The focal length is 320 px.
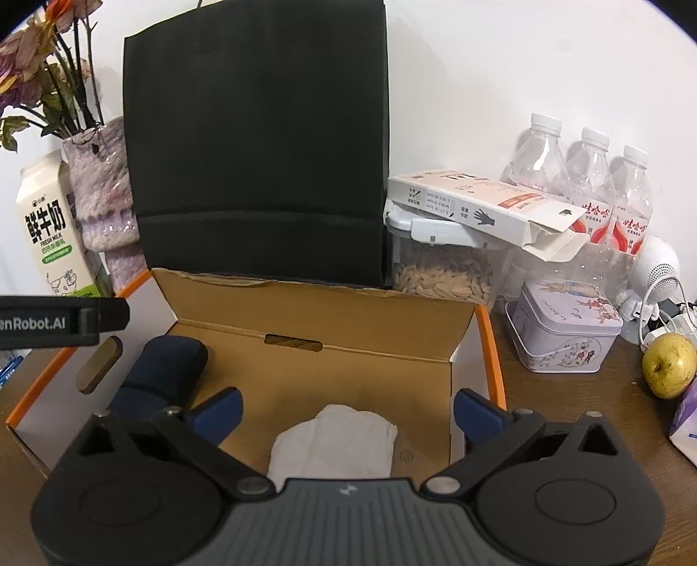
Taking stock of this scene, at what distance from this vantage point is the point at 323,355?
29.3 cm

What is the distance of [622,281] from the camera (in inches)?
11.07

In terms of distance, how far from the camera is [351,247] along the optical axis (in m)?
0.25

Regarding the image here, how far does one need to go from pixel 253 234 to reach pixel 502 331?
0.864ft

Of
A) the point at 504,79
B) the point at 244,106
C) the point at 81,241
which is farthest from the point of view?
the point at 81,241

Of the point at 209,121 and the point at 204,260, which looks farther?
the point at 204,260

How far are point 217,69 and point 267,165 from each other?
0.10 m

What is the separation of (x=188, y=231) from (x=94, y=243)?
14.0 centimetres

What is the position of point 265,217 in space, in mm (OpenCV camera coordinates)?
(-69, -79, 252)

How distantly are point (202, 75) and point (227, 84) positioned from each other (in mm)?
28

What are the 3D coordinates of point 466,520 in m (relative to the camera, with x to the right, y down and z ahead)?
(0.020, 0.036, 0.045)

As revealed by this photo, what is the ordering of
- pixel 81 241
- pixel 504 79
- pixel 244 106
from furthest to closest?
pixel 81 241 → pixel 504 79 → pixel 244 106

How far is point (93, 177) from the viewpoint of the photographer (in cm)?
23.6

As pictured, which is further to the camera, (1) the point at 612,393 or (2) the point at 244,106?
(1) the point at 612,393

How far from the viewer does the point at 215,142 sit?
0.722ft

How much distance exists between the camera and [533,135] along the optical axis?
0.797ft

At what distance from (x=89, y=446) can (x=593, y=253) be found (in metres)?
0.40

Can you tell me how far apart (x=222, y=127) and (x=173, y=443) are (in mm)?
238

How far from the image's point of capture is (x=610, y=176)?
0.25 m

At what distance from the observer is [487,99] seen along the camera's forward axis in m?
0.25

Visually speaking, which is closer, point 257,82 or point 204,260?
point 257,82

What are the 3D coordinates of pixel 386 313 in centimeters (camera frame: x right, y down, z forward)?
(3.0, -0.1, 26.3)

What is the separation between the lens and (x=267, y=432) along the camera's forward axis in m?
0.23
